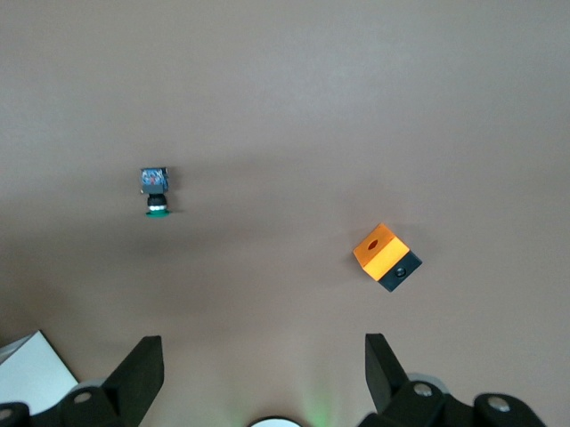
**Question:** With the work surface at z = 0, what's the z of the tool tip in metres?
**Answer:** 0.422

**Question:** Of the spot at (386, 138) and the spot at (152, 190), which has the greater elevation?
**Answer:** spot at (152, 190)

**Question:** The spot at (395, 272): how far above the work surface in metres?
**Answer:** 0.076

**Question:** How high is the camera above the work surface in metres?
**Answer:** 0.563

